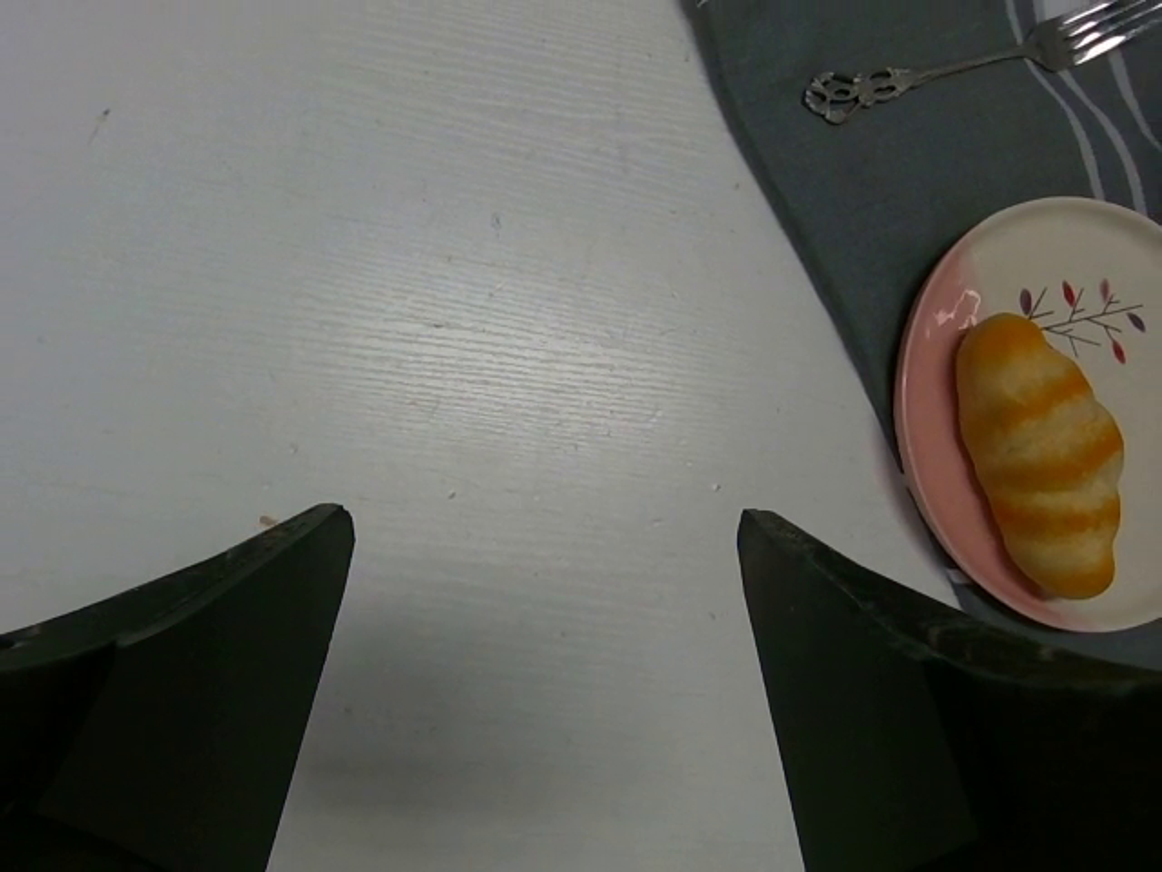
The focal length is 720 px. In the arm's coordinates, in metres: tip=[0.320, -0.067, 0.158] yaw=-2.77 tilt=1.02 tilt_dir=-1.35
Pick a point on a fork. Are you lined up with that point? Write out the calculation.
Fork: pixel (1066, 40)
Where the gripper would land if lowered straight down: (469, 524)
Error right in the image ≈ 0.297 m
Error up in the image ≈ 0.248 m
Image right, in the arm's axes = (cos(yaw), sin(yaw)) = (cos(-2.77), sin(-2.77)) = (-0.932, -0.363)
Image up, in the arm's axes = (-sin(yaw), cos(yaw)) = (0.363, -0.932)
Move = error right × image right + error up × image up = 0.297 × (-0.932, -0.363) + 0.248 × (0.363, -0.932) = (-0.187, -0.339) m
Target = tip + move = (0.320, -0.067) + (-0.187, -0.339) = (0.133, -0.406) m
Distance to move = √((-0.187)² + (-0.339)²) = 0.387 m
Lined up (within 0.02 m)? 0.387 ≥ 0.02, so no
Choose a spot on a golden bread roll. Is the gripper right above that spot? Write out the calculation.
Golden bread roll: pixel (1043, 444)
Where the gripper would land if lowered straight down: (469, 524)
Error right in the image ≈ 0.236 m
Error up in the image ≈ 0.035 m
Image right, in the arm's axes = (cos(yaw), sin(yaw)) = (cos(-2.77), sin(-2.77)) = (-0.932, -0.363)
Image up, in the arm's axes = (-sin(yaw), cos(yaw)) = (0.363, -0.932)
Move = error right × image right + error up × image up = 0.236 × (-0.932, -0.363) + 0.035 × (0.363, -0.932) = (-0.207, -0.118) m
Target = tip + move = (0.320, -0.067) + (-0.207, -0.118) = (0.113, -0.185) m
Distance to move = √((-0.207)² + (-0.118)²) = 0.238 m
Lined up (within 0.02 m)? 0.238 ≥ 0.02, so no
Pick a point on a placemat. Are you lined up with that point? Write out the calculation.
Placemat: pixel (874, 195)
Where the gripper would land if lowered straight down: (469, 524)
Error right in the image ≈ 0.185 m
Error up in the image ≈ 0.154 m
Image right, in the arm's axes = (cos(yaw), sin(yaw)) = (cos(-2.77), sin(-2.77)) = (-0.932, -0.363)
Image up, in the arm's axes = (-sin(yaw), cos(yaw)) = (0.363, -0.932)
Move = error right × image right + error up × image up = 0.185 × (-0.932, -0.363) + 0.154 × (0.363, -0.932) = (-0.117, -0.211) m
Target = tip + move = (0.320, -0.067) + (-0.117, -0.211) = (0.203, -0.278) m
Distance to move = √((-0.117)² + (-0.211)²) = 0.241 m
Lined up (within 0.02 m)? 0.241 ≥ 0.02, so no
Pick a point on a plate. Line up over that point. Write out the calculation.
Plate: pixel (1072, 264)
Where the gripper would land if lowered straight down: (469, 524)
Error right in the image ≈ 0.293 m
Error up in the image ≈ 0.129 m
Image right, in the arm's axes = (cos(yaw), sin(yaw)) = (cos(-2.77), sin(-2.77)) = (-0.932, -0.363)
Image up, in the arm's axes = (-sin(yaw), cos(yaw)) = (0.363, -0.932)
Move = error right × image right + error up × image up = 0.293 × (-0.932, -0.363) + 0.129 × (0.363, -0.932) = (-0.226, -0.227) m
Target = tip + move = (0.320, -0.067) + (-0.226, -0.227) = (0.094, -0.294) m
Distance to move = √((-0.226)² + (-0.227)²) = 0.320 m
Lined up to begin with (within 0.02 m)? 0.320 ≥ 0.02, so no
